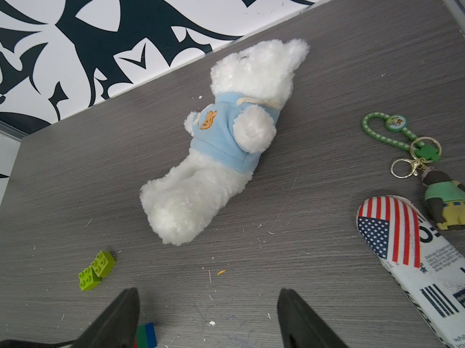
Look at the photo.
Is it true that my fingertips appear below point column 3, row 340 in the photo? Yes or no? No
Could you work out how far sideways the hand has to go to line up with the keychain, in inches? right by 9.8
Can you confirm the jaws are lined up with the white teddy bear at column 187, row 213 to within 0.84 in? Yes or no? No
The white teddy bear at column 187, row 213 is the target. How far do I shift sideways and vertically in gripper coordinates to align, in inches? left by 1.1, then down by 1.6
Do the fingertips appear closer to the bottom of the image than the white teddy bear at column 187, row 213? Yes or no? Yes
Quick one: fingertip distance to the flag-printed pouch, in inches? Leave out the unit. 9.1
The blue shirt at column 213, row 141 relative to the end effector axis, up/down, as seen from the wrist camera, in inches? up by 0.3
